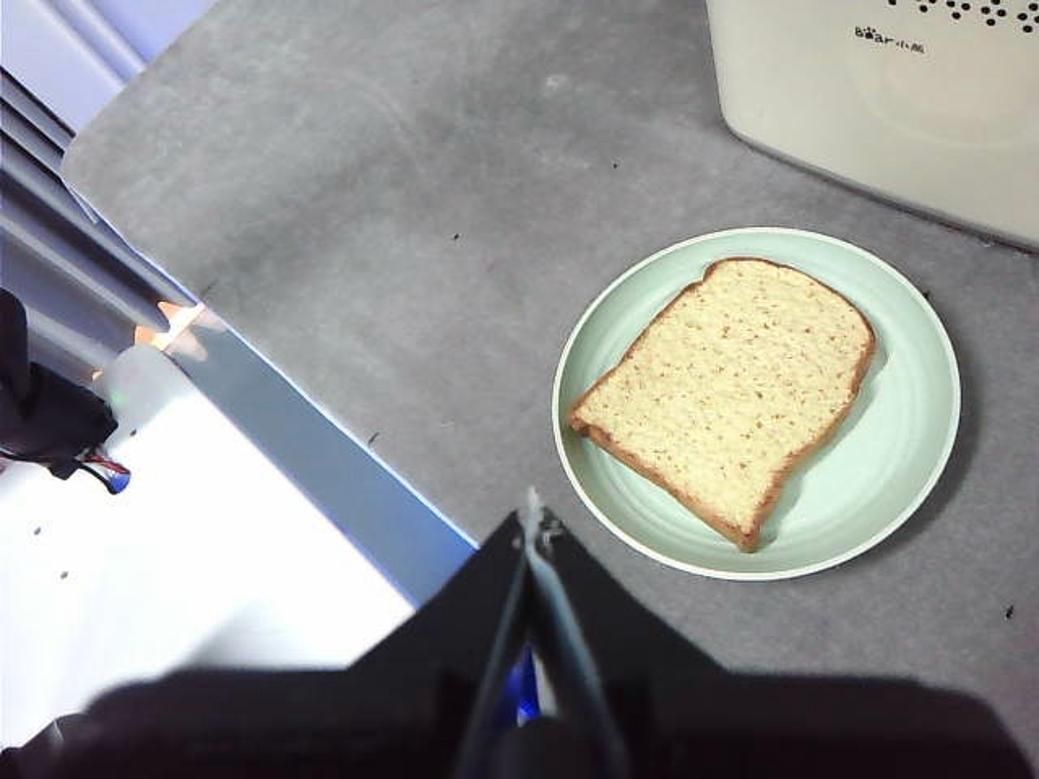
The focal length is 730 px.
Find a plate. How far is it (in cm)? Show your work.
Location: (867, 479)
Opposite edges: (552, 403), (958, 403)
Span in the image = 958 - 552 = 406 px
Physical span ≈ 19.5 cm
Distance from the camera = focal length × physical span / span in the image = 730 × 19.5 / 406 = 35.1 cm
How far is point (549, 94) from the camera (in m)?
0.556
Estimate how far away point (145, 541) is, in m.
0.477
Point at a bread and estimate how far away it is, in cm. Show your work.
Location: (741, 377)
Opposite edges: (658, 484), (808, 276)
Span in the image = √((808 - 658)² + (484 - 276)²) = 256 px
Physical span ≈ 14.1 cm
Distance from the camera = focal length × physical span / span in the image = 730 × 14.1 / 256 = 40.2 cm
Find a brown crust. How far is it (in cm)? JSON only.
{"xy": [744, 539], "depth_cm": 34.7}
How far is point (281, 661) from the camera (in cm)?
41.1
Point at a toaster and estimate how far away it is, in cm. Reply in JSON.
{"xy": [900, 98], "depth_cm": 34.2}
